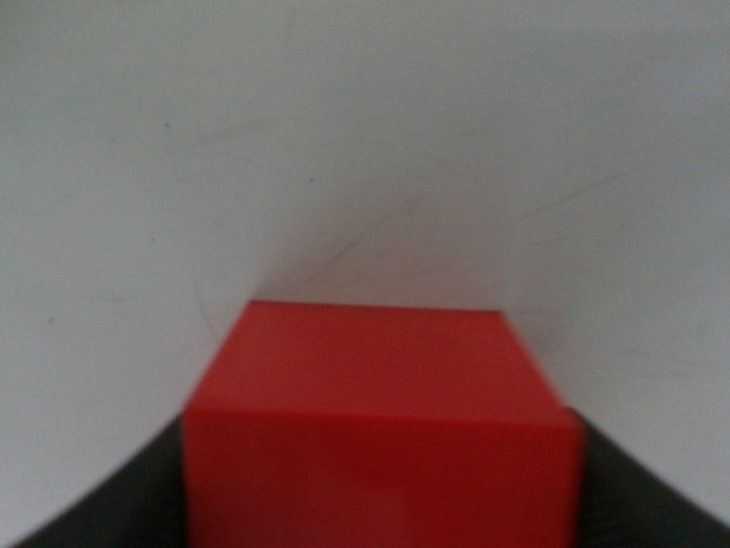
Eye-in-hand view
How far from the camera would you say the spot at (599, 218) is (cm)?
Approximately 13.6 cm.
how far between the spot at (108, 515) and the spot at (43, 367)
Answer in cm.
Around 7.7 cm, point to point.
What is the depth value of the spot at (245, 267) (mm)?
Depth: 138 mm.
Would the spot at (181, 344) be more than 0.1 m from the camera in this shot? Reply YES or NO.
YES
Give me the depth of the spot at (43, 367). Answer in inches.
Roughly 5.7 in.
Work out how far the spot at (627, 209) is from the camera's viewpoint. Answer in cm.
13.5 cm, roughly.
